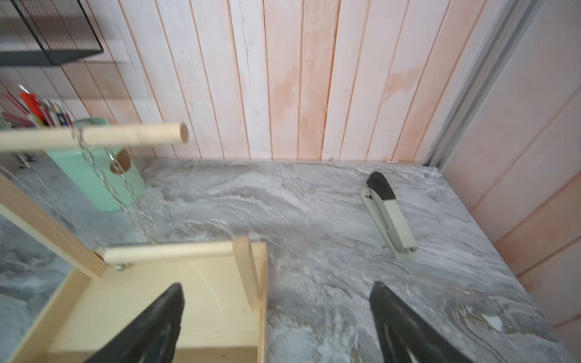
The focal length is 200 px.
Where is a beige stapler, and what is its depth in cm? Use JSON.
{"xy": [378, 197], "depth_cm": 38.7}
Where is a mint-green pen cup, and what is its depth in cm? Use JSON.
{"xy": [77, 168], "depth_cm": 37.1}
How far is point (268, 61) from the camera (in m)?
0.437
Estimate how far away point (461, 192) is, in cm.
45.4
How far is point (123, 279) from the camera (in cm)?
33.7
